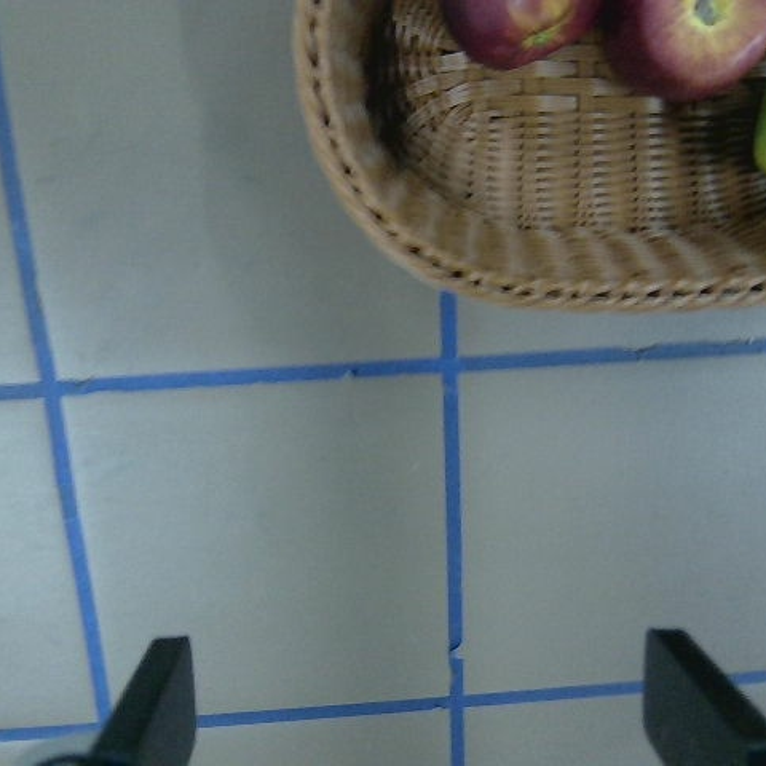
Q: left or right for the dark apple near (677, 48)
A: Should be right.
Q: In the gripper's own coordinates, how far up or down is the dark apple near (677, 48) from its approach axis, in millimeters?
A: You'd move 192 millimeters up.
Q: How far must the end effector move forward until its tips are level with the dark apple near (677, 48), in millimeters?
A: About 207 millimeters.
